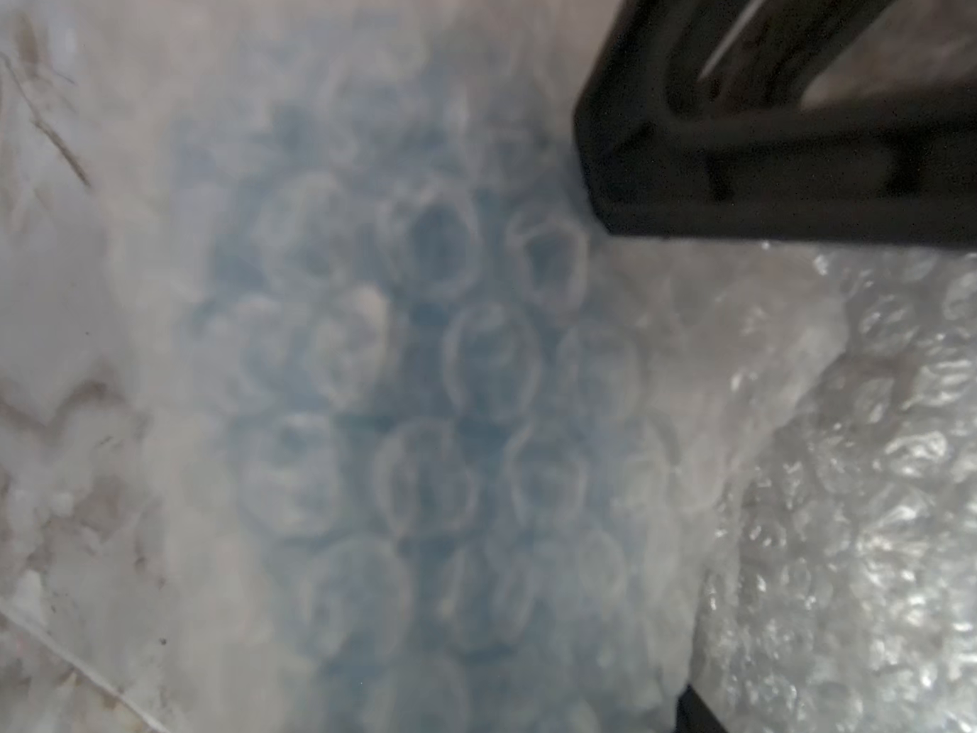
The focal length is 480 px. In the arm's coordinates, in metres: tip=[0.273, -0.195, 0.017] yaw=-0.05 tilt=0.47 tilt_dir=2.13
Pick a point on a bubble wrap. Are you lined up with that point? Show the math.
Bubble wrap: pixel (959, 502)
Where the gripper would land: (539, 660)
Error right in the image ≈ 0.071 m
Error up in the image ≈ 0.039 m
Image right, in the arm's axes = (cos(yaw), sin(yaw)) = (cos(-0.05), sin(-0.05)) = (0.999, -0.050)
Image up, in the arm's axes = (-sin(yaw), cos(yaw)) = (0.050, 0.999)
Move = error right × image right + error up × image up = 0.071 × (0.999, -0.050) + 0.039 × (0.050, 0.999) = (0.073, 0.035) m
Target = tip + move = (0.273, -0.195) + (0.073, 0.035) = (0.346, -0.160) m
Length of the move = √(0.073² + 0.035²) = 0.081 m
Lined up (within 0.02 m)? 0.081 ≥ 0.02, so no
